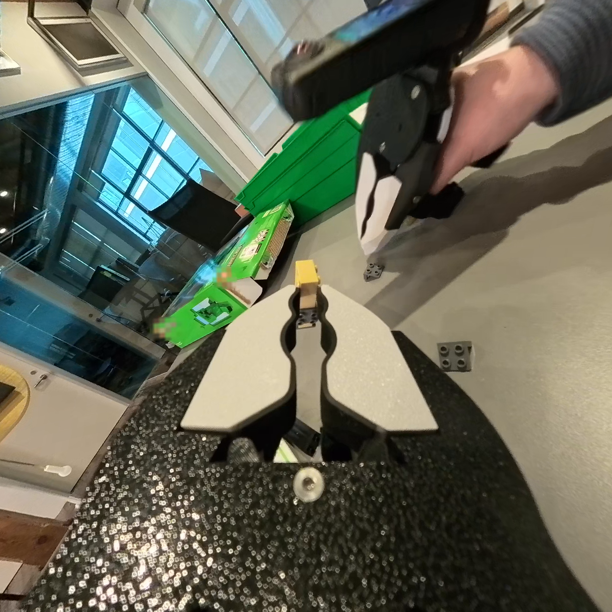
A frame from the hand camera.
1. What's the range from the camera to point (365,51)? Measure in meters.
around 0.135 meters
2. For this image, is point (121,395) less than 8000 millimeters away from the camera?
yes
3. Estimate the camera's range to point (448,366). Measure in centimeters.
around 15.0 centimeters
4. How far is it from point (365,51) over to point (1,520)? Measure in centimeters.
around 261.9 centimeters
